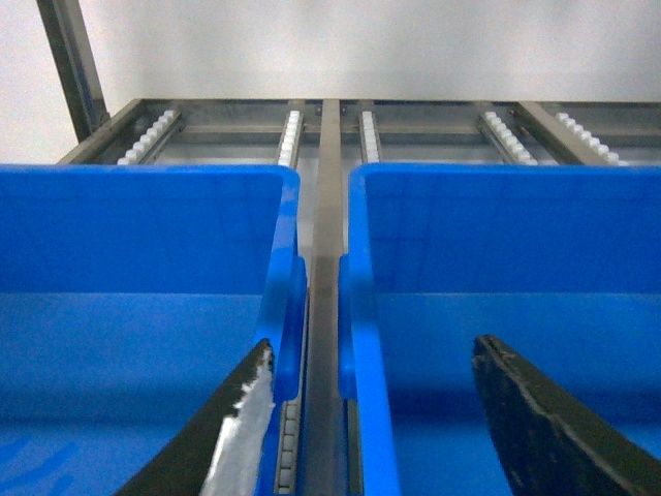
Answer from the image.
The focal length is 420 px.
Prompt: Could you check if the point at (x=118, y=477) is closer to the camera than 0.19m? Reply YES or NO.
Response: NO.

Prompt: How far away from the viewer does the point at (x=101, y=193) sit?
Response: 0.382m.

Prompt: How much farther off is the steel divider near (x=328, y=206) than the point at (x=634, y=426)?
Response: 0.234m more distance.

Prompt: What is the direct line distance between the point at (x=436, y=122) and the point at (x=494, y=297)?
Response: They're about 0.644m apart.

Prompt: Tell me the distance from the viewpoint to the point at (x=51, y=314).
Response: About 0.446m.

